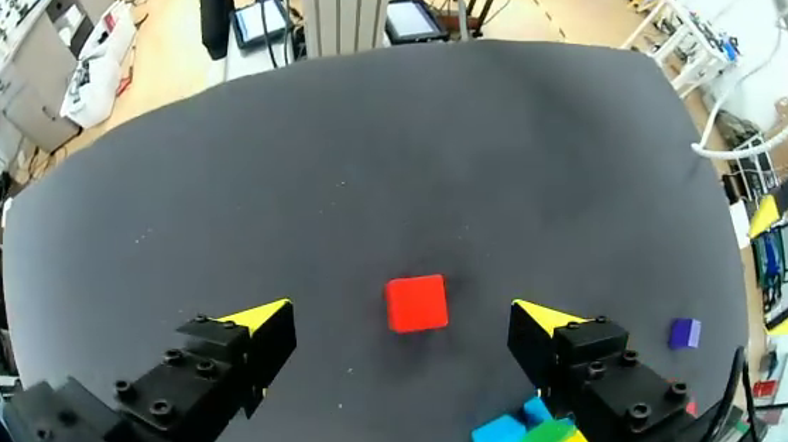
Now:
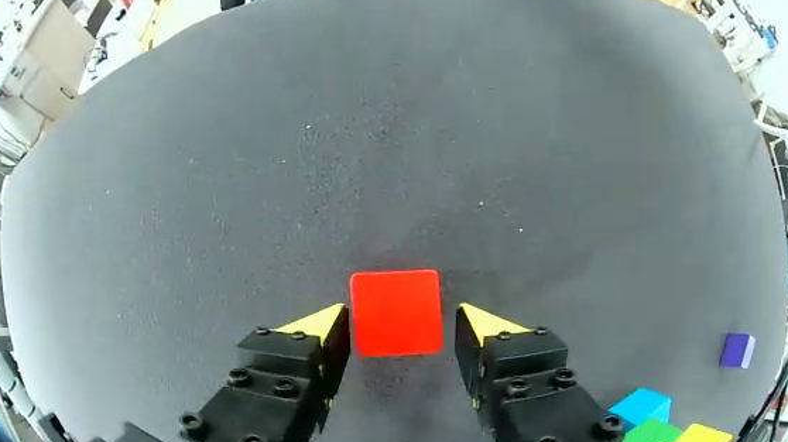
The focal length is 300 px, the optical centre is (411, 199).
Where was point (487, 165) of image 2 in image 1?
[470, 207]
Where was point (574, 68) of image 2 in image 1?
[532, 127]
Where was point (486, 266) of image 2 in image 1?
[473, 275]
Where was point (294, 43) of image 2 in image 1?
[322, 111]
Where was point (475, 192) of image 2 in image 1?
[462, 226]
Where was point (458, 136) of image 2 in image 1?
[449, 187]
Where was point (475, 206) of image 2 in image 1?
[463, 236]
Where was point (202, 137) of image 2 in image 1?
[253, 186]
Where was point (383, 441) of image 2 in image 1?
[411, 408]
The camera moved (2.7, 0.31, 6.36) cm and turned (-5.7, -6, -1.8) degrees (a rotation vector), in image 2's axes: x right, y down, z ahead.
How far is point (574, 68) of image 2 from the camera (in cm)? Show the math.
Match in image 1: (532, 127)
Lens distortion: too large to triangulate
Depth by eye ≈ 16.7 cm
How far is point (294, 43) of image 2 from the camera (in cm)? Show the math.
Match in image 1: (322, 111)
Lens distortion: too large to triangulate
Depth by eye ≈ 15.4 cm
